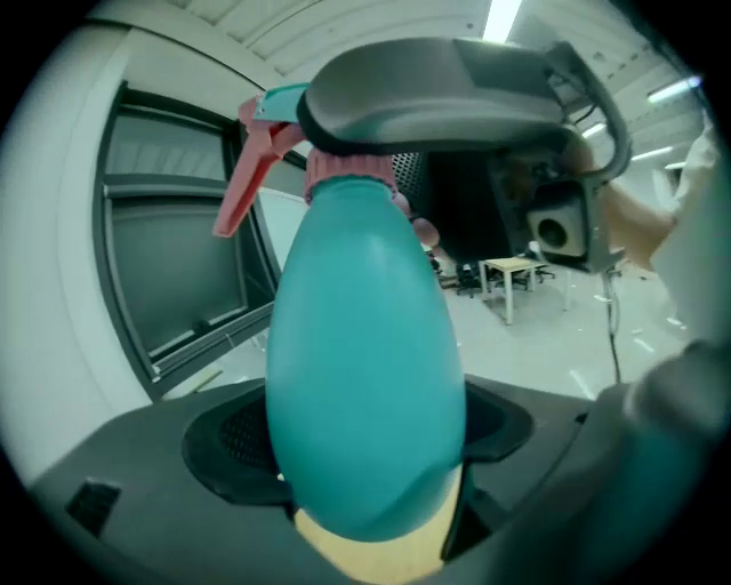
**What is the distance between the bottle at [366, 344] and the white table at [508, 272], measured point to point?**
around 2.362 m

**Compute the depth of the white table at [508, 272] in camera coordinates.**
around 1.679 m

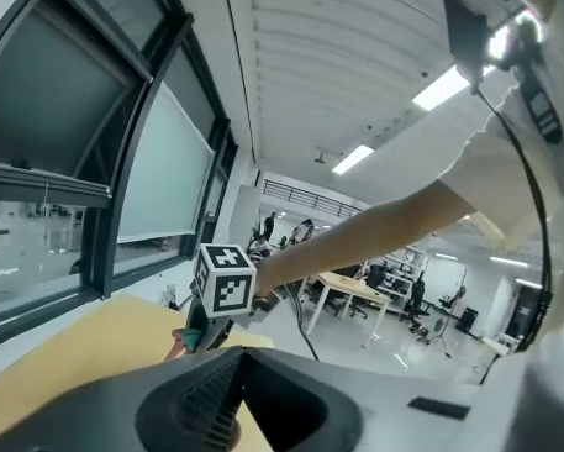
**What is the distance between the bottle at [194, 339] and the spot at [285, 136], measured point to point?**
around 3.545 m

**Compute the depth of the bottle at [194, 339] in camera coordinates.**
around 0.255 m

